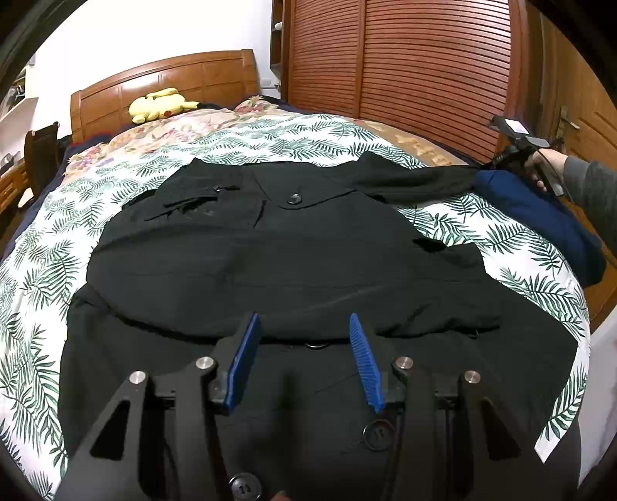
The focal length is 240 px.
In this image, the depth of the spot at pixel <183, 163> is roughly 54 cm.
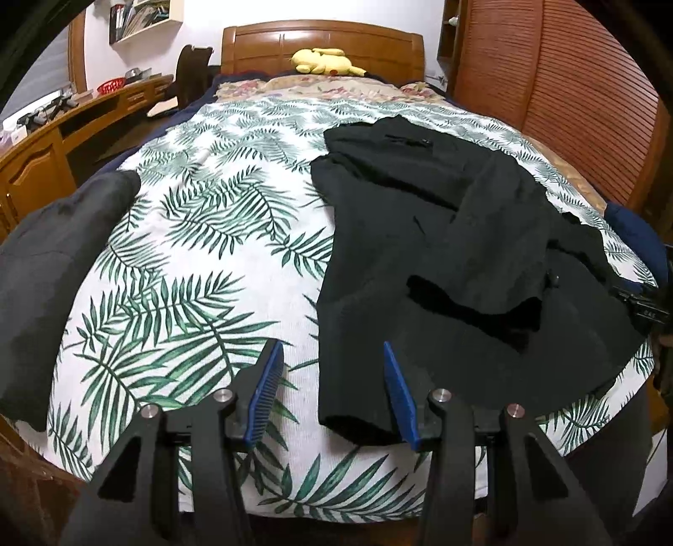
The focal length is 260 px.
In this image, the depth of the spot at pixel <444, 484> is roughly 4 cm.
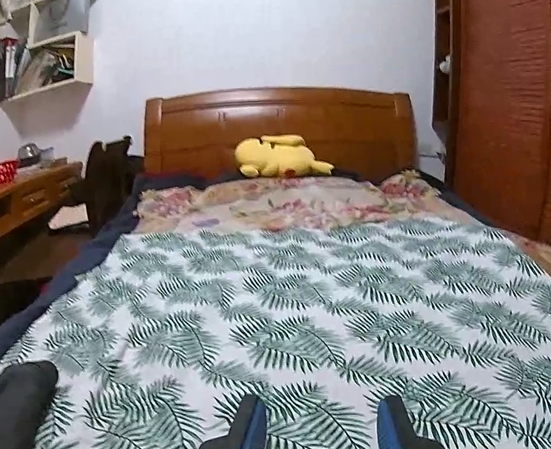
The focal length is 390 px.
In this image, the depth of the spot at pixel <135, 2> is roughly 188 cm.
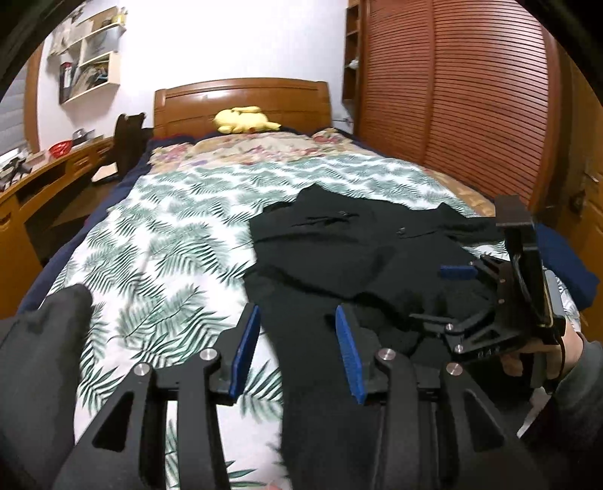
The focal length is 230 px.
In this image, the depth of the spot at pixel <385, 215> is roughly 53 cm.
